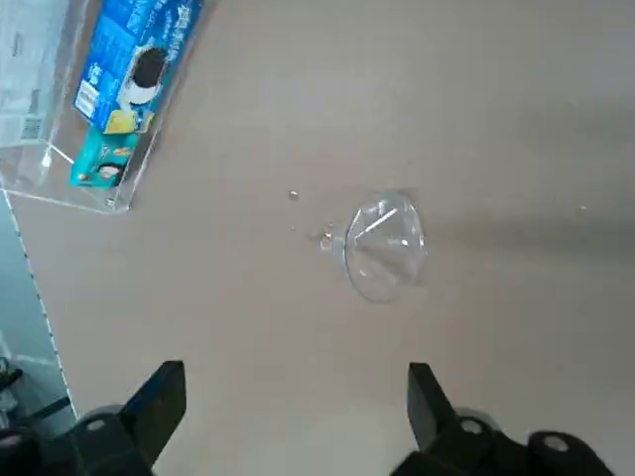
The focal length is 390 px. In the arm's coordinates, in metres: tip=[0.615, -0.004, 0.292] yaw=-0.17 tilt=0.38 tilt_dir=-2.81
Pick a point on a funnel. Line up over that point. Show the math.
Funnel: at (389, 247)
Spot straight below the gripper: (405, 213)
Offset right in the picture ≈ -0.015 m
Offset up in the picture ≈ -0.040 m
Picture right, in the arm's axes = (cos(yaw), sin(yaw)) = (cos(-0.17), sin(-0.17)) = (0.986, -0.169)
Picture up, in the arm's axes = (-sin(yaw), cos(yaw)) = (0.169, 0.986)
Move = offset right × picture right + offset up × picture up = -0.015 × (0.986, -0.169) + (-0.040) × (0.169, 0.986) = (-0.022, -0.037) m
New position = tip + move = (0.615, -0.004) + (-0.022, -0.037) = (0.593, -0.041) m
Distance to move = √((-0.022)² + (-0.037)²) = 0.043 m
Lined up before moving (within 0.02 m)? 0.043 ≥ 0.02, so no
